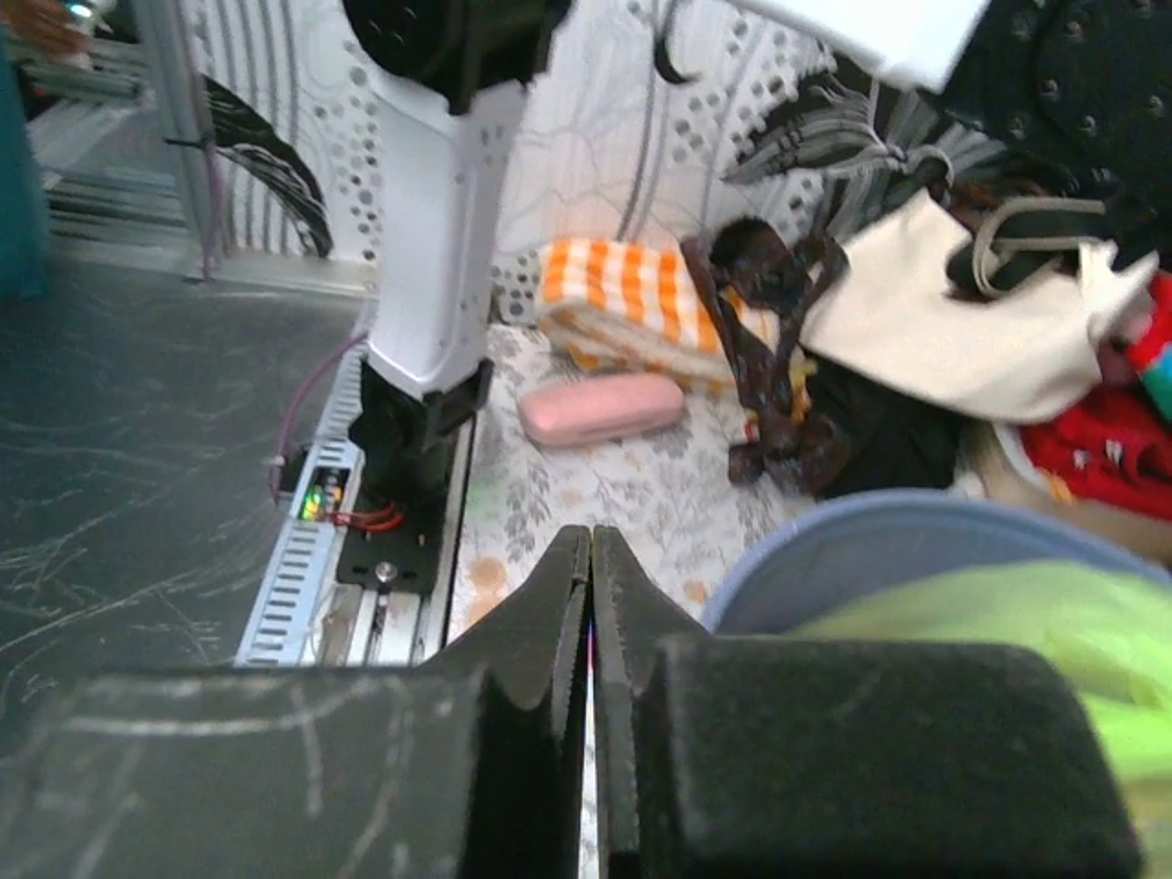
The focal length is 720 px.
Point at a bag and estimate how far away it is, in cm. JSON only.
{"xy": [1015, 356], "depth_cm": 59.8}
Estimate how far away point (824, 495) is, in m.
0.641
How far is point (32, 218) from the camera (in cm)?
65.6
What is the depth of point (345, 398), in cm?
64.8
